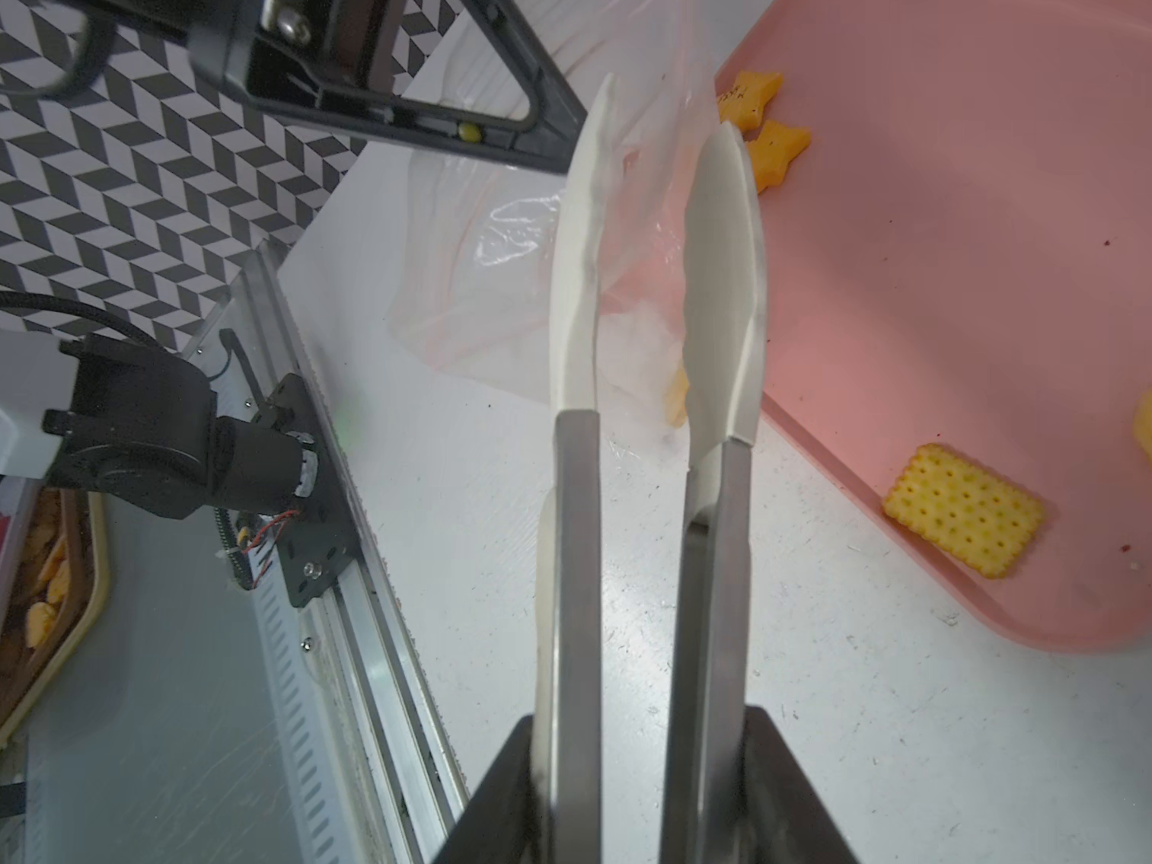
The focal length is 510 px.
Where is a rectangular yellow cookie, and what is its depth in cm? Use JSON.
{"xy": [950, 499], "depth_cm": 19.5}
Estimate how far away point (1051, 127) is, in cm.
22.1
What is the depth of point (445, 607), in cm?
30.8
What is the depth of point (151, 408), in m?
0.303
